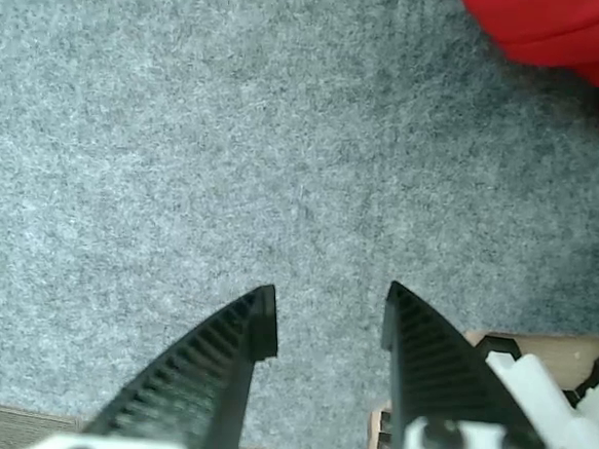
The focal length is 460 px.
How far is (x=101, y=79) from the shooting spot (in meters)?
0.216

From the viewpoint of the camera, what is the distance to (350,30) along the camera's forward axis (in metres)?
0.194

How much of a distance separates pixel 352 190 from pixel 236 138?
59 millimetres

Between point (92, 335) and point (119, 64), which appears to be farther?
point (92, 335)

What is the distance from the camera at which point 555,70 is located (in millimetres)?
187

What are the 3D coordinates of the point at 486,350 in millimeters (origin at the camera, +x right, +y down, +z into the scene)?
(90, 61, 225)

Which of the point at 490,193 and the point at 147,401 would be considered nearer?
the point at 147,401

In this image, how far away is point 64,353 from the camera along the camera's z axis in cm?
26.3

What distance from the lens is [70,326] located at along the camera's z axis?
258 millimetres

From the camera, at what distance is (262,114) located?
0.686 ft

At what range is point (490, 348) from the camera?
8.83 inches

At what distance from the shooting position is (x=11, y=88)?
22.4cm

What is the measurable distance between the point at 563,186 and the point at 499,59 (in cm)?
6.1

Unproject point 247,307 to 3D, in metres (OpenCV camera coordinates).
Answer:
(-0.014, 0.022, 0.122)

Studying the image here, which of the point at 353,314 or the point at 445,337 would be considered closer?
the point at 445,337

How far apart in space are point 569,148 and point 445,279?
0.076 meters

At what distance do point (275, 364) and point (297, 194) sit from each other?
0.092 m
